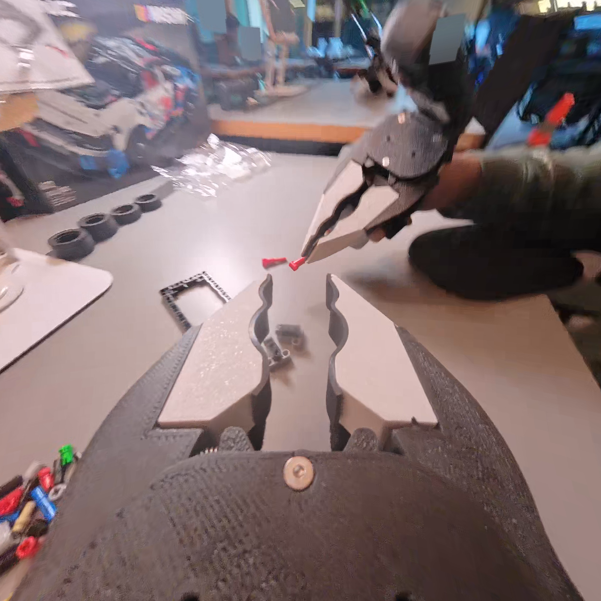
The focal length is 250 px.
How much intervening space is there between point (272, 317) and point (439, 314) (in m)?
0.17

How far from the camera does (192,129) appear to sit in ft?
1.86

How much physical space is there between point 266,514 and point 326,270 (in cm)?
27.7

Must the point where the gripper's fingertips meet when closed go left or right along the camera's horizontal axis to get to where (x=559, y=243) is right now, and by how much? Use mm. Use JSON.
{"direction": "right", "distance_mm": 308}

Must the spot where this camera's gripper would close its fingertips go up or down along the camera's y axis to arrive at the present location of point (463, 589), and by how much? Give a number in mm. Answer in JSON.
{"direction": "down", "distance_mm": 57}

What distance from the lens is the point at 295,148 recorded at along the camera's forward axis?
25.30 inches

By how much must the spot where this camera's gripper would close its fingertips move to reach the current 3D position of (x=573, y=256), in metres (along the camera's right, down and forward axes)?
(0.317, -0.037, 0.140)

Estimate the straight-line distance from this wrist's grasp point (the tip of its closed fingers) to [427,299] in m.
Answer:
0.18

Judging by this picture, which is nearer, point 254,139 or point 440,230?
point 440,230

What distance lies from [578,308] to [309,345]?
400mm

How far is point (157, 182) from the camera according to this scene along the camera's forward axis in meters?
0.52

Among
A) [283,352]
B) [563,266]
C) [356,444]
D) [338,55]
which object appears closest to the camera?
[356,444]

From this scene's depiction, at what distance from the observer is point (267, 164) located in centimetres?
55.6

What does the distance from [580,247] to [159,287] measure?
495 millimetres

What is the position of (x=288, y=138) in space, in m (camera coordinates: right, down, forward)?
(-0.030, -0.399, 0.623)

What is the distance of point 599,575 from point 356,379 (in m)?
0.19

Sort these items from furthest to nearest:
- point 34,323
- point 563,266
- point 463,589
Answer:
point 563,266, point 34,323, point 463,589

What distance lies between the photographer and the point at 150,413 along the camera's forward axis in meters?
0.06

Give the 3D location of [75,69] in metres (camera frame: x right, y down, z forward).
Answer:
(-0.265, -0.272, 0.297)

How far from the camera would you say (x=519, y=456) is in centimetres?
16.7

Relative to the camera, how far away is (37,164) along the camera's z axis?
0.39 m

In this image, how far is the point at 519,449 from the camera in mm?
170

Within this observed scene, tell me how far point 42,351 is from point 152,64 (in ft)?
1.74

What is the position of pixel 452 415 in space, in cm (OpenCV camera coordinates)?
(3.9, 3.0, 6.5)

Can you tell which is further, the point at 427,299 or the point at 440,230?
the point at 440,230

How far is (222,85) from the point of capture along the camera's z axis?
0.69 m
